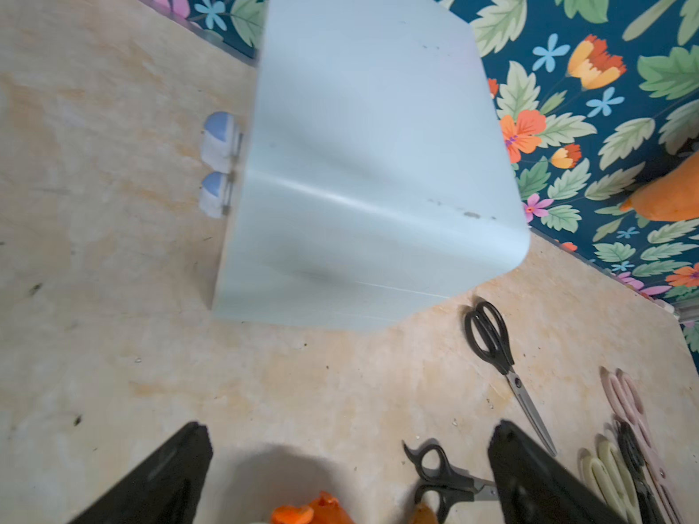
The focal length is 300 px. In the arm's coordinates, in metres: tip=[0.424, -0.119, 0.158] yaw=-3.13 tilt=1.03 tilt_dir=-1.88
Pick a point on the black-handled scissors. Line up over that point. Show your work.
Black-handled scissors: at (458, 488)
Going straight down, the gripper lands at: (261, 435)
Error right in the picture ≈ 0.173 m
Error up in the picture ≈ -0.039 m
Picture right, in the arm's axes = (cos(yaw), sin(yaw)) = (cos(-3.13), sin(-3.13)) = (-1.000, -0.012)
Picture up, in the arm's axes = (-sin(yaw), cos(yaw)) = (0.012, -1.000)
Move = error right × picture right + error up × picture up = 0.173 × (-1.000, -0.012) + (-0.039) × (0.012, -1.000) = (-0.173, 0.037) m
New position = tip + move = (0.424, -0.119) + (-0.173, 0.037) = (0.251, -0.082) m
Distance to move = √((-0.173)² + 0.037²) = 0.177 m
Lined up before the move (within 0.02 m)? 0.177 ≥ 0.02, so no
